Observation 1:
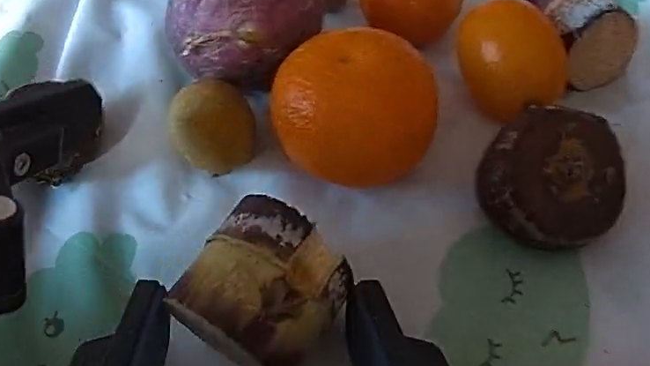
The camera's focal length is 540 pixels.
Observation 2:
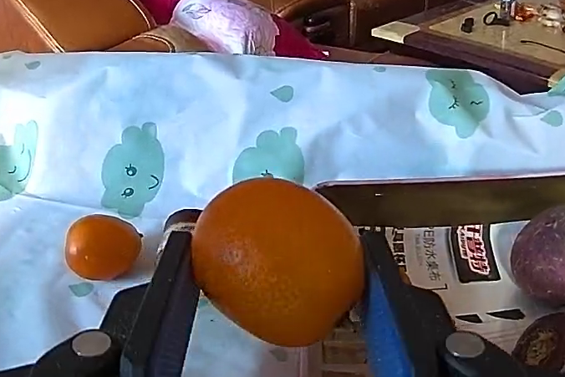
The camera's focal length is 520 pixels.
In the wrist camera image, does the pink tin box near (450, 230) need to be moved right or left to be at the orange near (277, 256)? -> Left.
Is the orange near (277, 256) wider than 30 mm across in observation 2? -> Yes.
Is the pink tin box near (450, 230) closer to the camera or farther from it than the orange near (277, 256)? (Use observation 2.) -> Farther.
